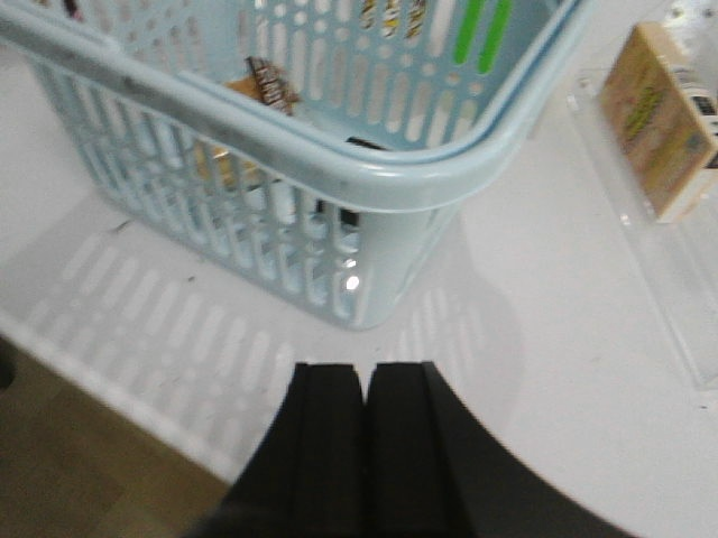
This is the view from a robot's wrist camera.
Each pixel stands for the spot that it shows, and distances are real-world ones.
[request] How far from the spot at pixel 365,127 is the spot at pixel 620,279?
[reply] ~23.6 cm
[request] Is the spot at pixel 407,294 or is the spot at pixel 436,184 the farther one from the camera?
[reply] the spot at pixel 407,294
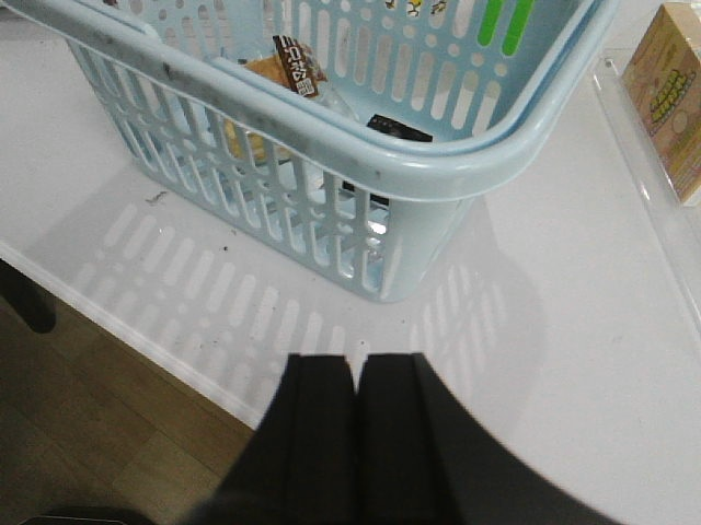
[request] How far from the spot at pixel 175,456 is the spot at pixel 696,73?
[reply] ~106.3 cm
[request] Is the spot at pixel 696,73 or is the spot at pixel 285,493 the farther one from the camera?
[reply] the spot at pixel 696,73
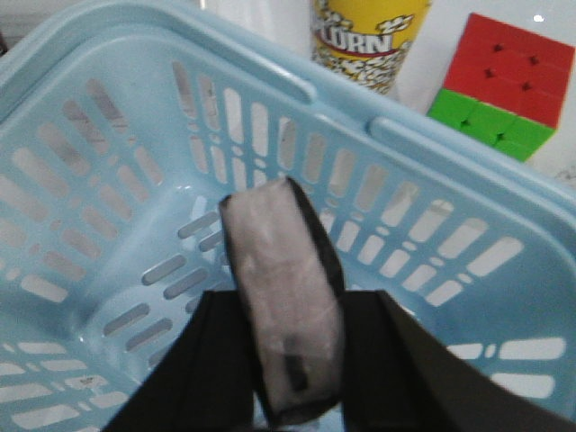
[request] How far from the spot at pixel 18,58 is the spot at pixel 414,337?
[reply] ~22.2 cm
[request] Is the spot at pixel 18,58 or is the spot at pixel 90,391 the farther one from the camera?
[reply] the spot at pixel 90,391
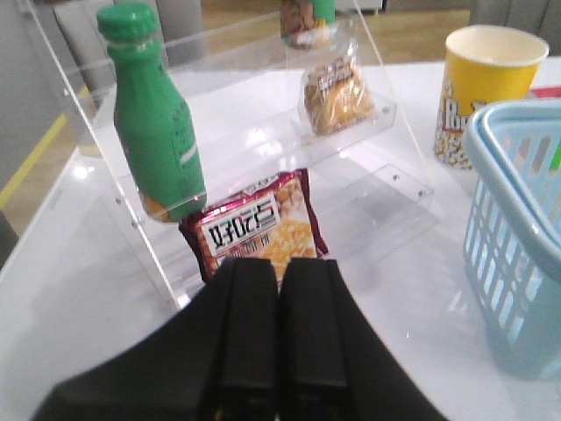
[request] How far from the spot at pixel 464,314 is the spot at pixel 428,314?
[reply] ~3.7 cm
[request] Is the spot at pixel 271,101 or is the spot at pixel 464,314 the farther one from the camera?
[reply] the spot at pixel 271,101
